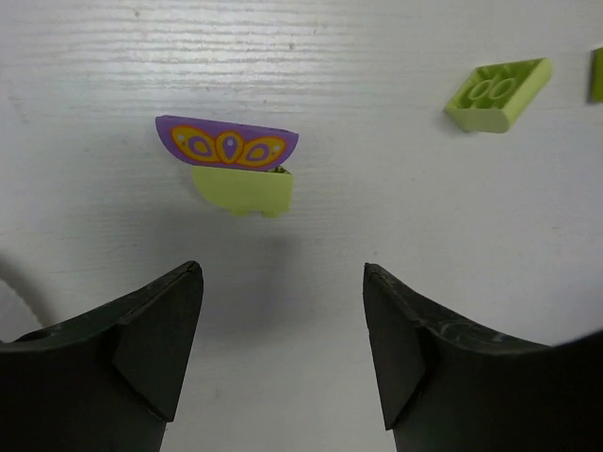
Of point 232,338 and point 438,394, which one is farther from the camera?
point 232,338
Need depth of point 75,342 from the camera. [centimeters]
roughly 6.8 cm
Let me know the depth of point 392,386. [centimeters]
roughly 10.3 cm
How far from the camera would you say point 254,40 is in centimeters?
roughly 18.4 cm
depth of point 434,331
[centimeters]
roughly 7.8 cm
Estimate the camera's range to point 487,252. [centimeters]
roughly 26.0 cm
How far does point 434,331 sit from point 438,394 in centimeters?
roughly 1.3 cm
